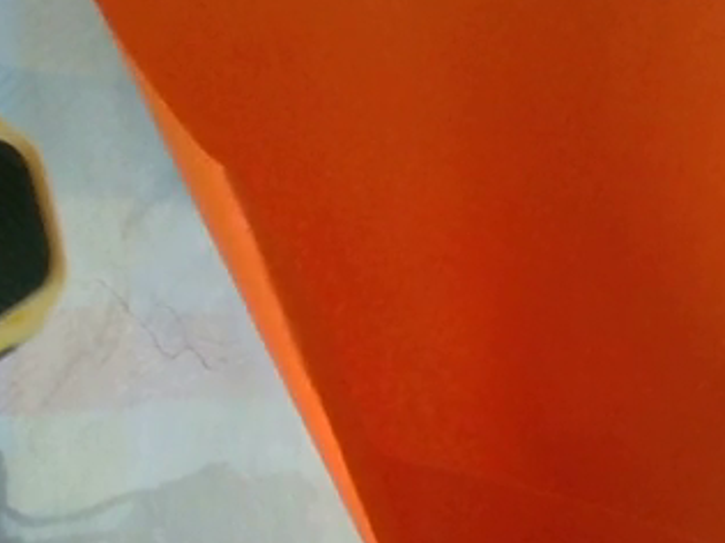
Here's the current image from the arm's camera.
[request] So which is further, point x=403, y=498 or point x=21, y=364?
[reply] point x=21, y=364
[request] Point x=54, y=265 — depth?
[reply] about 104 mm
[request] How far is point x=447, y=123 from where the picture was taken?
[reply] about 88 mm
